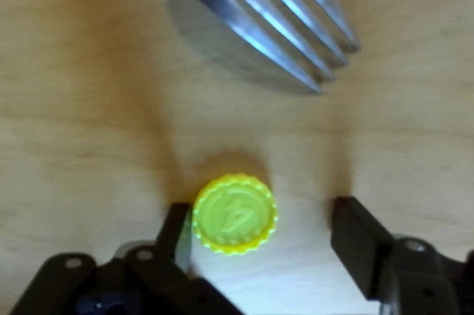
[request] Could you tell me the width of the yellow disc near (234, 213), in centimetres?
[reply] 3.1 centimetres or so.
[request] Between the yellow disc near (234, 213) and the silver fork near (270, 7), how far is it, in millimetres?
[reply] Estimated: 71 millimetres.
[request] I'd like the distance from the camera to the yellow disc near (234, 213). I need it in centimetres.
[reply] Somewhere near 15.8 centimetres.
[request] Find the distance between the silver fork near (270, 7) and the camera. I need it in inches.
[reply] 4.9 inches from the camera.
